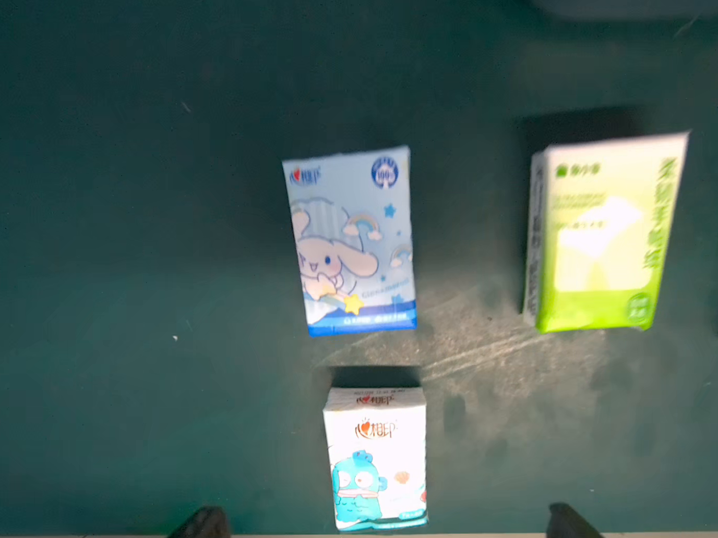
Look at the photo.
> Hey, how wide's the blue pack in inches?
Edge to edge, the blue pack spans 2.0 in.
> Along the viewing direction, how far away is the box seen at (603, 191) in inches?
Looking through the camera, the box seen at (603, 191) is about 5.5 in away.
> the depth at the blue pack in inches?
Relative to the camera, the blue pack sits at a depth of 5.7 in.
